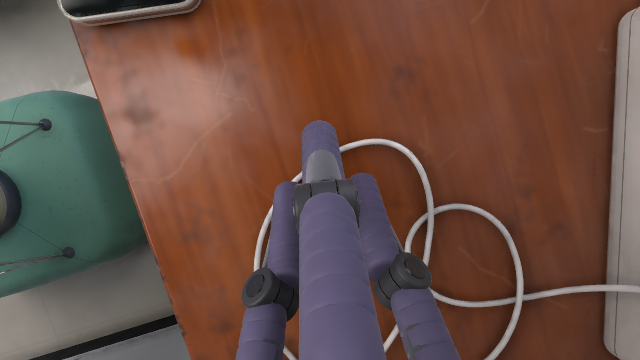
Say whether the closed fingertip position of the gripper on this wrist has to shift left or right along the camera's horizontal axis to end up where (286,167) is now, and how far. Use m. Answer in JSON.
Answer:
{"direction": "left", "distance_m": 0.021}

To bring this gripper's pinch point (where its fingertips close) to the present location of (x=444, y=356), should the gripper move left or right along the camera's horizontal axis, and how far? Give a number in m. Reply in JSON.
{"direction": "right", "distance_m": 0.031}

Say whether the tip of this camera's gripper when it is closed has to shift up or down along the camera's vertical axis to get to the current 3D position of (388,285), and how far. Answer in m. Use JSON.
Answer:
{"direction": "down", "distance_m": 0.031}

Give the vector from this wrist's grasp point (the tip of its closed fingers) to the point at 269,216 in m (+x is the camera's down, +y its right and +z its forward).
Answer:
(0.017, -0.030, 0.051)

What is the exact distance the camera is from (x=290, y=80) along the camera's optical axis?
0.182m

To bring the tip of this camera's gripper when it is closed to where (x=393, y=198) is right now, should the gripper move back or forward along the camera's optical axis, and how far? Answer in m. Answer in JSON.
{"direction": "forward", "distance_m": 0.053}

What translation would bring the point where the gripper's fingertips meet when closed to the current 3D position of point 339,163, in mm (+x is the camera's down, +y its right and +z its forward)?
(-9, 4, -26)

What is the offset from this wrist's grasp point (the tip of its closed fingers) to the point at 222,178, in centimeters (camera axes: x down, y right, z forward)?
(-0.4, -5.7, 5.3)

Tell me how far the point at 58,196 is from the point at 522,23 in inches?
35.78

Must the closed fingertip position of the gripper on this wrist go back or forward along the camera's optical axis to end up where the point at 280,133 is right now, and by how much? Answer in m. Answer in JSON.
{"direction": "forward", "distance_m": 0.051}

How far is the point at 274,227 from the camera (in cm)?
12.4

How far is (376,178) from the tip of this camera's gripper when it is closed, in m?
0.060

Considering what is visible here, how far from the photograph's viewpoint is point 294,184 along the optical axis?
142mm

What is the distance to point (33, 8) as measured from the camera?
2.979ft

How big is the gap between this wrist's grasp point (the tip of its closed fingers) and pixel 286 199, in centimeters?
1.6

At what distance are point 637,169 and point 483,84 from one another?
0.086 m

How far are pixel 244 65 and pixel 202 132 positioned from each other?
4.4 cm

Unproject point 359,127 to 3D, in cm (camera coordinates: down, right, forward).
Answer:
(-2.9, 2.2, 18.3)

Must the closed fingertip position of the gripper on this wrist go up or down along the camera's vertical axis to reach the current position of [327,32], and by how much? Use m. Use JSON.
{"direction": "up", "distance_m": 0.085}

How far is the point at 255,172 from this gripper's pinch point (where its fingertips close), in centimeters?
6.6
